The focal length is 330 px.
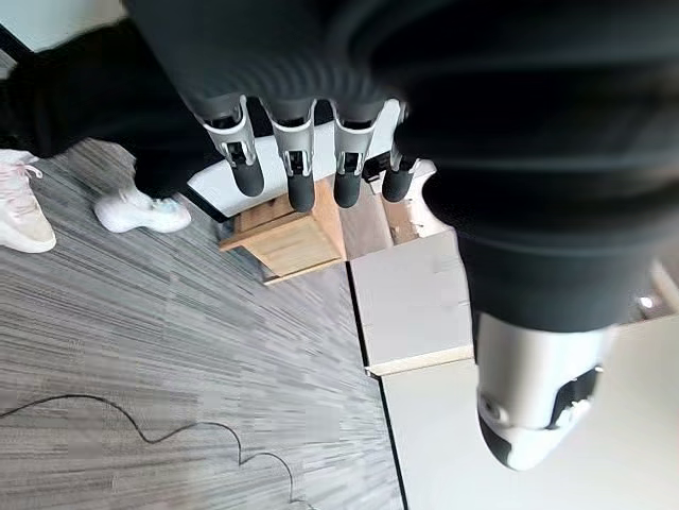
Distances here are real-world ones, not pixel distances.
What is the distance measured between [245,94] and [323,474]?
1663 millimetres

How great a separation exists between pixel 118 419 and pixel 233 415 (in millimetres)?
383

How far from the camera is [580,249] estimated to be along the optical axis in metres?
0.070

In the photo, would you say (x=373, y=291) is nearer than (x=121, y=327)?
No

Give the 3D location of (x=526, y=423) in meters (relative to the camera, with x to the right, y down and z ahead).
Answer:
(0.066, 0.055, 0.123)

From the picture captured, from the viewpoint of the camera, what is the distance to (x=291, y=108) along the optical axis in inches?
4.84

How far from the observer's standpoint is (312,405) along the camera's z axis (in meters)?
1.555

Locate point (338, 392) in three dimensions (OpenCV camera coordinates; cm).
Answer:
(-4.4, 67.9, 190.7)

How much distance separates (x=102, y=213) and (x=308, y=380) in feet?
3.647

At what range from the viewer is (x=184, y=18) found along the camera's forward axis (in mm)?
70

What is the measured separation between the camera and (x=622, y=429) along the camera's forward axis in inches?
82.28

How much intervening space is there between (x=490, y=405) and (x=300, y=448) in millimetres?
1411

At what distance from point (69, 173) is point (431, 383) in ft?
8.244

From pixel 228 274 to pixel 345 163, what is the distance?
115.4cm

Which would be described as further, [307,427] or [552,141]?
[307,427]

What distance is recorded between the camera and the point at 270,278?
1.473 metres

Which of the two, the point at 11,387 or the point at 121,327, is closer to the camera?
the point at 11,387

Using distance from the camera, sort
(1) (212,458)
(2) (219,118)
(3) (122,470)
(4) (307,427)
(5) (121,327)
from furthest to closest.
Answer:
(4) (307,427), (1) (212,458), (5) (121,327), (3) (122,470), (2) (219,118)

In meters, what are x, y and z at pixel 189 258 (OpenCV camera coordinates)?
(-0.500, -0.050, 1.060)

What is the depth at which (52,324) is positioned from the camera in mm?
637

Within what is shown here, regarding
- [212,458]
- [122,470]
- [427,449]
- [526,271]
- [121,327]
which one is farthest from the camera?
[427,449]

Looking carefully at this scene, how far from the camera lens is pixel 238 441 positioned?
1027 mm

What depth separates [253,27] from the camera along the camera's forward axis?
0.230 ft
